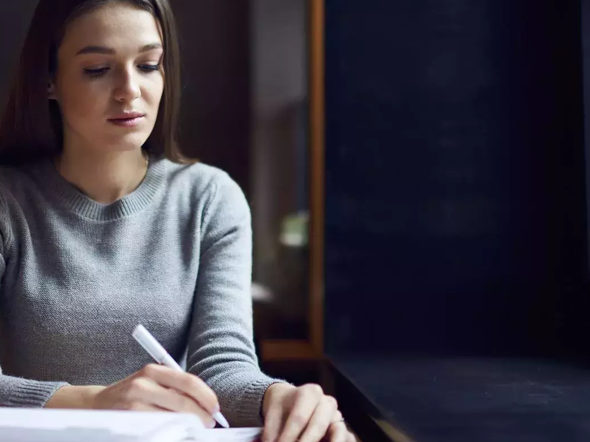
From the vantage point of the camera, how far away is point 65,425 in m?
0.73

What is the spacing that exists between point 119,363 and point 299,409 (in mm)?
557

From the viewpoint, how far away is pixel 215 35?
2.51 m

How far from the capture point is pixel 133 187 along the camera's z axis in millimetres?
1510

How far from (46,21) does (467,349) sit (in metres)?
1.34

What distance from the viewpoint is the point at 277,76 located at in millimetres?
2360

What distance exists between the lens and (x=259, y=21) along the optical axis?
7.97 feet

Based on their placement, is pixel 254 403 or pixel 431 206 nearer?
pixel 254 403

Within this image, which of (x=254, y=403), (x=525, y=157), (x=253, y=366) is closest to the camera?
(x=254, y=403)

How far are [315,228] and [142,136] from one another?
88 cm

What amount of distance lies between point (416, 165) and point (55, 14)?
42.8 inches

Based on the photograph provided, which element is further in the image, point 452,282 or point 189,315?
point 452,282

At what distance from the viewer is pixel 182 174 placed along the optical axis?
5.04 ft

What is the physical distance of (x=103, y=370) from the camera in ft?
4.60

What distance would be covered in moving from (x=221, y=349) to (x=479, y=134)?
45.5 inches

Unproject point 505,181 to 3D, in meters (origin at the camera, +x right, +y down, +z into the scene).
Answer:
(0.53, -0.10, 2.19)

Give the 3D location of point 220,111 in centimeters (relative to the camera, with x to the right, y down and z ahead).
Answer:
(-22, -32, 247)

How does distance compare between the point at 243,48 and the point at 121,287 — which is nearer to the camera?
the point at 121,287

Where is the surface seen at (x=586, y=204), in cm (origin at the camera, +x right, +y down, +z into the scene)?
(69, -4, 208)

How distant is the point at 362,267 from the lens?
7.20 feet

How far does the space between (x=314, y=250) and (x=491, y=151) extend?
0.51m

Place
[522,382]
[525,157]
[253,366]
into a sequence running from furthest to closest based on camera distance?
[525,157] → [522,382] → [253,366]

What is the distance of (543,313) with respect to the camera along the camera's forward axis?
2.18 metres
